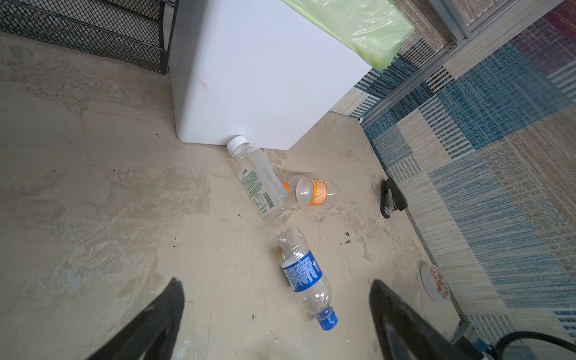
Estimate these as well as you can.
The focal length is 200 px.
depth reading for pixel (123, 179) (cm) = 29.4
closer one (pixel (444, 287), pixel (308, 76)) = pixel (308, 76)
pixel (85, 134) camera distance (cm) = 29.5
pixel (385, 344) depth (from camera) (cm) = 8.3
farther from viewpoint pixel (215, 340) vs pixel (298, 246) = pixel (298, 246)
